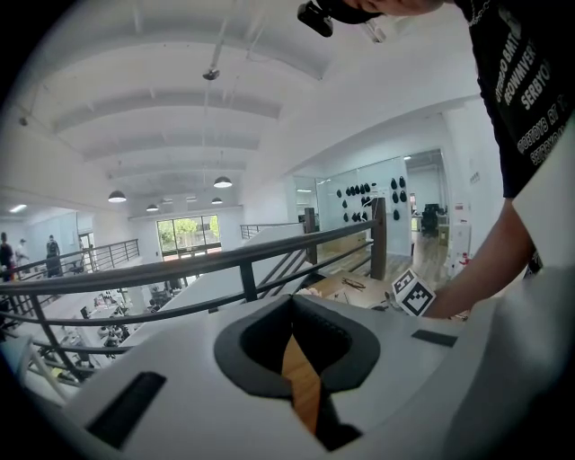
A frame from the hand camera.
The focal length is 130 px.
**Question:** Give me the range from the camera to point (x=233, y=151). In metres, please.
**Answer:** 4.21 meters.

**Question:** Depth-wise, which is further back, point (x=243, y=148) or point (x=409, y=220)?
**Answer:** Point (x=243, y=148).

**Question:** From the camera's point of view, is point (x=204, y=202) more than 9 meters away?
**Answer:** No.

